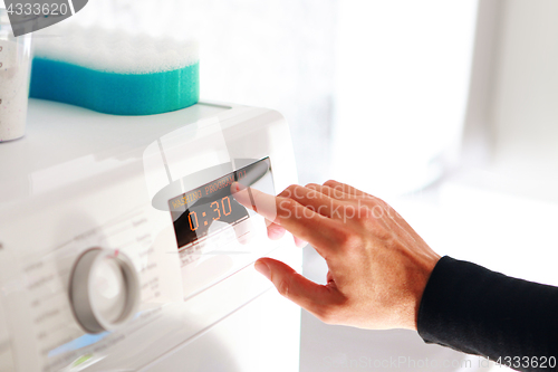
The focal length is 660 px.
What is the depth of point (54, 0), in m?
0.63
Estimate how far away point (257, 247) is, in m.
0.56
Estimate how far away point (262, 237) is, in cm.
56.4
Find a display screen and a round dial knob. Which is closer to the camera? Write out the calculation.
Display screen: at (213, 203), depth ≈ 51.6 cm
Round dial knob: at (104, 289), depth ≈ 43.7 cm
Compare the depths: 43.7 < 51.6
Closer to the camera: round dial knob
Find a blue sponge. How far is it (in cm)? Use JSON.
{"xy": [115, 72], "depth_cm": 57.8}
